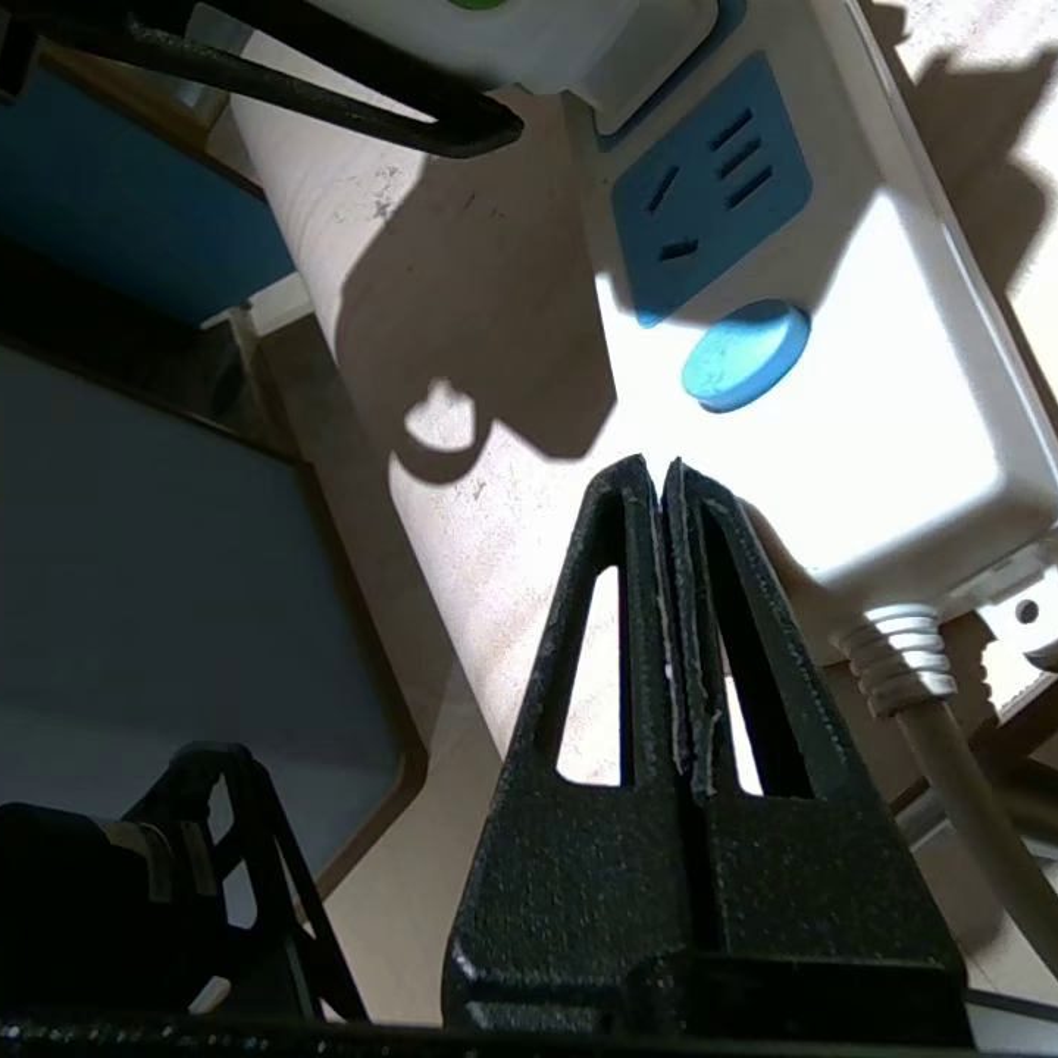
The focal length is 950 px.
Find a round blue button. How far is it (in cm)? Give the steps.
Pixel: (748, 350)
Endpoints: (698, 400), (792, 306)
Apparent size = √((792 - 698)² + (400 - 306)²) = 133 px
Actual size ≈ 1.9 cm
Distance from the camera = focal length × actual size / apparent size = 950 × 1.9 / 133 = 13.6 cm
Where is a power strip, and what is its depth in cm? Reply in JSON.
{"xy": [820, 372], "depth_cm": 12.8}
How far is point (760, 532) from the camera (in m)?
0.129
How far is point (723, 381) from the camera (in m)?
0.136
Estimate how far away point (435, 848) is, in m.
1.372
